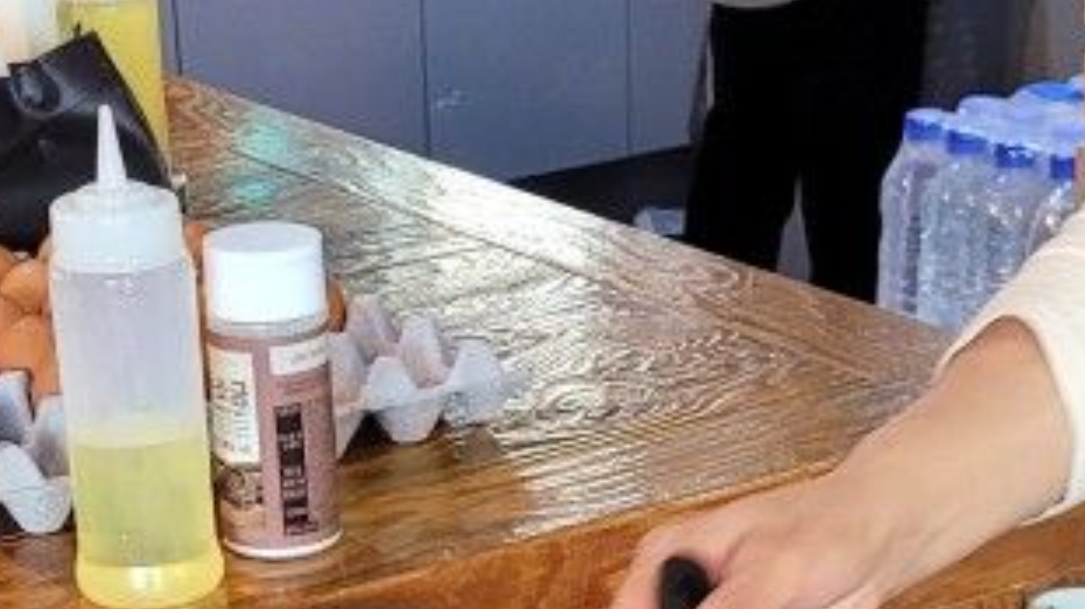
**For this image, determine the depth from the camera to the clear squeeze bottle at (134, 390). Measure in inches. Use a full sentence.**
The clear squeeze bottle at (134, 390) sits 59.4 inches from the camera.

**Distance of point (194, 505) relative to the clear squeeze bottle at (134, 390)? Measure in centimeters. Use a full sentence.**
Taking depth into account, the clear squeeze bottle at (134, 390) and point (194, 505) are 4.8 centimeters apart.

